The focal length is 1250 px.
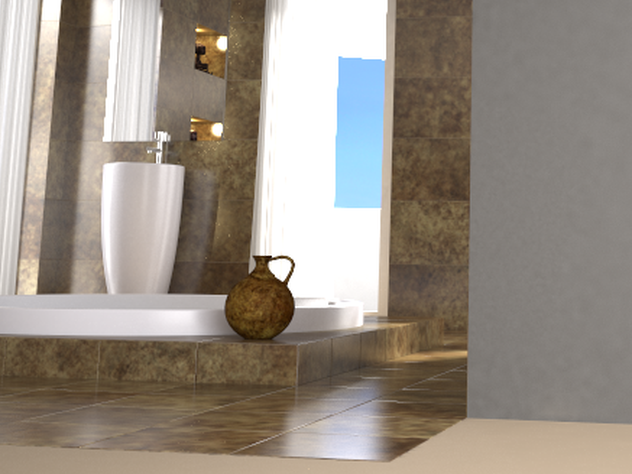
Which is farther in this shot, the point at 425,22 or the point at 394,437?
the point at 425,22

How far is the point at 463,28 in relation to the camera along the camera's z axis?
7183mm

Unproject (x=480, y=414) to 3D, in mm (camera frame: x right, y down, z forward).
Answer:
(418, 437, 3253)

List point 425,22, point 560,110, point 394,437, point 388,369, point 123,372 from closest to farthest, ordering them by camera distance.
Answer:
point 394,437, point 560,110, point 123,372, point 388,369, point 425,22

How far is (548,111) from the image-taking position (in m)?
3.21

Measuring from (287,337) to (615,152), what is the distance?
1.61 meters

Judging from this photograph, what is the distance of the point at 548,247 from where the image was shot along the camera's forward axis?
320 centimetres

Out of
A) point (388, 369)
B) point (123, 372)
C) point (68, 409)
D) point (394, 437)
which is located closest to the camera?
point (394, 437)

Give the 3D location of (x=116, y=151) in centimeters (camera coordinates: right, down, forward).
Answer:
(-120, -54, 787)

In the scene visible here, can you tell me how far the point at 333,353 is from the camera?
440cm

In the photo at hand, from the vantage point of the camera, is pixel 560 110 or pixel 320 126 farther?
pixel 320 126

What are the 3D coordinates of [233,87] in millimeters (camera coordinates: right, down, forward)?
(-499, -901, 7634)

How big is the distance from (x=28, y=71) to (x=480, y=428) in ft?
16.4

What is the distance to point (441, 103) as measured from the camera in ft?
23.7

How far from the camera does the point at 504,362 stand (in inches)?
127

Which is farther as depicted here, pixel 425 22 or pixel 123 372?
pixel 425 22

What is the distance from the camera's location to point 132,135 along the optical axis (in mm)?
7827

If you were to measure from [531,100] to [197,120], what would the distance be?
4661 millimetres

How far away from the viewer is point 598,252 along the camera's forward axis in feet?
10.4

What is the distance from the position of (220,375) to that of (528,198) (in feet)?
4.41

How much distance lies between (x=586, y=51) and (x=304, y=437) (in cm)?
118

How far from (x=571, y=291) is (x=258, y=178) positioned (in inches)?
176

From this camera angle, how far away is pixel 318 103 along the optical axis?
7436mm
